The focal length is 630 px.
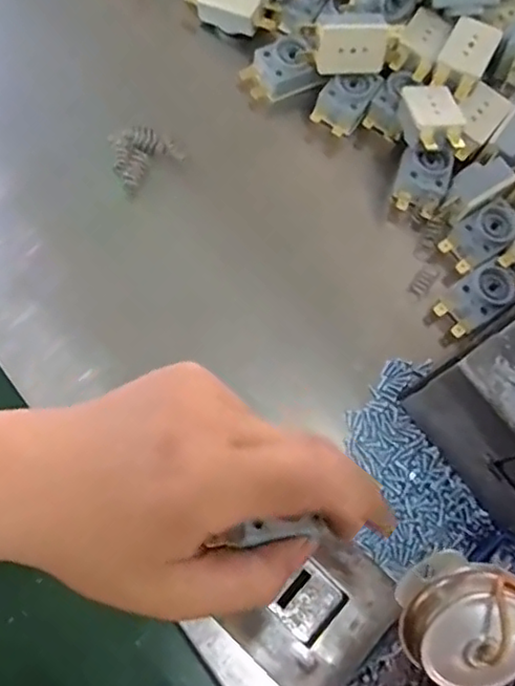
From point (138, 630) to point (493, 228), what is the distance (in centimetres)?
28.0

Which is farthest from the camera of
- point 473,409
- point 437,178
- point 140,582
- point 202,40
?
point 202,40

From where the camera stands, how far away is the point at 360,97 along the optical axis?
1.217 ft

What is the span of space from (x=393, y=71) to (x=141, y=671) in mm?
352

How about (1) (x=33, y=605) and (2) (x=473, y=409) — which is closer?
(2) (x=473, y=409)

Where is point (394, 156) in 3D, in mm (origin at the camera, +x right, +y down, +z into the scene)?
(86, -117, 397)

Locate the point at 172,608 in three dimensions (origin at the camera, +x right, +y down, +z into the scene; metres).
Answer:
(-0.030, 0.094, 0.223)

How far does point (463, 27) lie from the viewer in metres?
0.367

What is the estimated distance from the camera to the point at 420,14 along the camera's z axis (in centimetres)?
38.2

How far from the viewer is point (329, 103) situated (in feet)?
1.217

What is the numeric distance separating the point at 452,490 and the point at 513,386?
0.081 meters

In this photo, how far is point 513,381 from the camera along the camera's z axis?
0.256 m

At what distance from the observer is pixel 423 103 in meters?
0.352

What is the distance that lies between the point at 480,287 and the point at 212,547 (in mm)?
202

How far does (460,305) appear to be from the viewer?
341mm

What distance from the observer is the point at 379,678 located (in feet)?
0.922

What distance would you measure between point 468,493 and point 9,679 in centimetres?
23.3

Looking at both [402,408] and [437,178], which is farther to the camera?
[437,178]

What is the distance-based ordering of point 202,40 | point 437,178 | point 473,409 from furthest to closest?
point 202,40 → point 437,178 → point 473,409

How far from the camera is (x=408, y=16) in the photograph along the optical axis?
1.249 feet

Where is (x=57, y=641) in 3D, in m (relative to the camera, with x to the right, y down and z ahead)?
(-0.094, 0.140, 0.298)

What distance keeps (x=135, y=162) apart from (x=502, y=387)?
0.222 metres

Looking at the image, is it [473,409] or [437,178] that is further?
[437,178]
